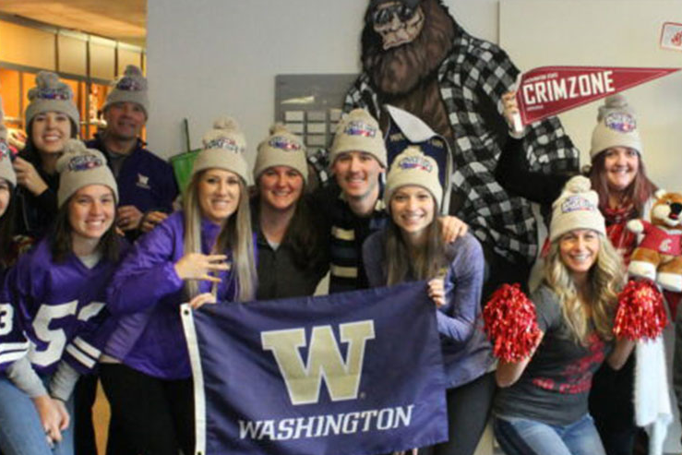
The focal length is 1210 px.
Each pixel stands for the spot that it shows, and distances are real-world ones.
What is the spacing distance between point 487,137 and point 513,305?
1538 millimetres

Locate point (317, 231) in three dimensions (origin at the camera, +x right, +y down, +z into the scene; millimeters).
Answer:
(-79, 12, 4059)

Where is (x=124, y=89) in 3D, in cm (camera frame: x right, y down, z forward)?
(-86, -55, 491)

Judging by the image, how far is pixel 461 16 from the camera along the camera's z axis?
16.6 ft

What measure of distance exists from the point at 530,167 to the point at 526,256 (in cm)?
36

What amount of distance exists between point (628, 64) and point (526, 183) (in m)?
0.80

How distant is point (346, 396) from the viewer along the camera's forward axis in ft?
12.5

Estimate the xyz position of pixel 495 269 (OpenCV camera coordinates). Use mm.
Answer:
(612, 165, 4779)

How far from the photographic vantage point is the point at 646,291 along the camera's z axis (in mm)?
3627

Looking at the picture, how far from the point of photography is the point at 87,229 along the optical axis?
3.75m

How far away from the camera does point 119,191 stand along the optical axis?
4.79m

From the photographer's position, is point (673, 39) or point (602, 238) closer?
point (602, 238)

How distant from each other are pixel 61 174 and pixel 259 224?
0.65m

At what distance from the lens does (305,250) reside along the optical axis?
4021mm

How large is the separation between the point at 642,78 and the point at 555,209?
3.28 ft

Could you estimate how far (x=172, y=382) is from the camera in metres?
3.87

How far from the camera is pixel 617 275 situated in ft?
12.2

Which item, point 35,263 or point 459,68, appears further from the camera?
point 459,68

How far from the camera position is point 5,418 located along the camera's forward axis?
3710mm

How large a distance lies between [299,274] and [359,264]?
20 centimetres
